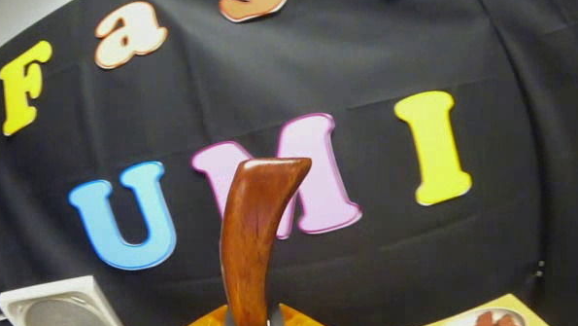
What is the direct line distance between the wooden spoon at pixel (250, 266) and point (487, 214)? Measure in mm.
819
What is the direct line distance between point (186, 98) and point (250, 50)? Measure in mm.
220
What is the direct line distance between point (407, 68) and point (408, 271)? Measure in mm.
579
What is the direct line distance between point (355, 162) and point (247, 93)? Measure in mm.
321
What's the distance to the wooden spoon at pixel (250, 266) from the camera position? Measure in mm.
104
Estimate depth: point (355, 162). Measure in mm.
727
